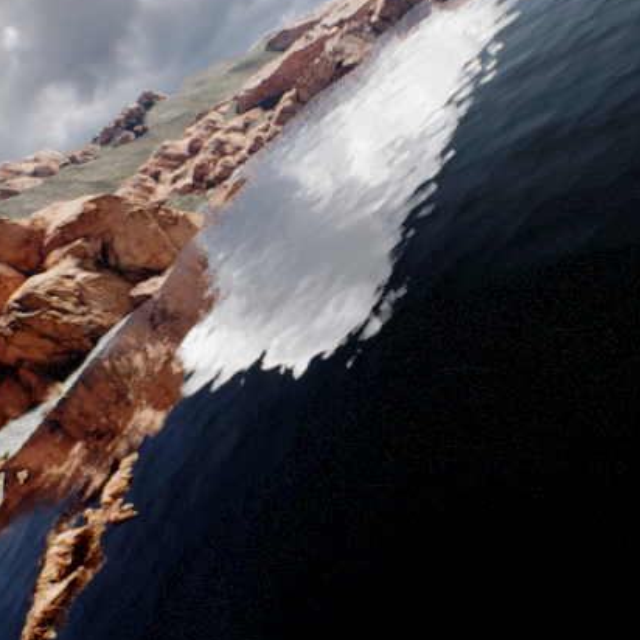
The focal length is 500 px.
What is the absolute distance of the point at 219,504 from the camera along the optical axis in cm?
3871

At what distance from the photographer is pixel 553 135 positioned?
43.0m

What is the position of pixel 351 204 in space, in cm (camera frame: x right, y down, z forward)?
(417, -1507, 6284)

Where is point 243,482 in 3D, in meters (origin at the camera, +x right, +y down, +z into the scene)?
(-5.69, 11.95, 38.64)

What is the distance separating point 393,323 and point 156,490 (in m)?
25.9

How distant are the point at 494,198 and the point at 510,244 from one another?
7.60 meters

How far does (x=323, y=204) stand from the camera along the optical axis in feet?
228

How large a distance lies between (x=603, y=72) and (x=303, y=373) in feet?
132

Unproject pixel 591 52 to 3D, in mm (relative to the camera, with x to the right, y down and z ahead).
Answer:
(28655, -28329, 49327)

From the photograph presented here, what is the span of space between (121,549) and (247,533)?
15.0m

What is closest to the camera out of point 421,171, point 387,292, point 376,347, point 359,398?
point 359,398

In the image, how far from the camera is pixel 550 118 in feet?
149

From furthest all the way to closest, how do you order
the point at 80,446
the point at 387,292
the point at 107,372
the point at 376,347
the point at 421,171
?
1. the point at 107,372
2. the point at 80,446
3. the point at 421,171
4. the point at 387,292
5. the point at 376,347

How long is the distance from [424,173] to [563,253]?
26113 millimetres

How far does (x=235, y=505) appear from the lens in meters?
37.4

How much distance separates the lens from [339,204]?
65702 mm

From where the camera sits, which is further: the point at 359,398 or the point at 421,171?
the point at 421,171

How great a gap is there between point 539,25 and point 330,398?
6018 cm

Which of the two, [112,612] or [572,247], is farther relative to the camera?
[112,612]

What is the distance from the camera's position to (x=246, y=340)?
55.2 m

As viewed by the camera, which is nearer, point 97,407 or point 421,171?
point 421,171

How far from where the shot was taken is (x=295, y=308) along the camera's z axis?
2079 inches

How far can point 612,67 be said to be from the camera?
146 ft
